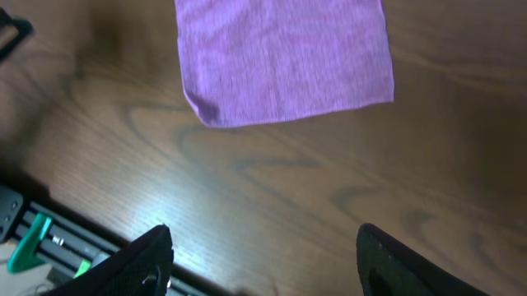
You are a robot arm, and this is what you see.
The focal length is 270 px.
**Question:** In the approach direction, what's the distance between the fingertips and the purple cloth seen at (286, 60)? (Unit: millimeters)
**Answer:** 323 mm

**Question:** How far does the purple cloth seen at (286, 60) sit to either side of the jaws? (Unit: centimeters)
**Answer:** right by 3.3 cm

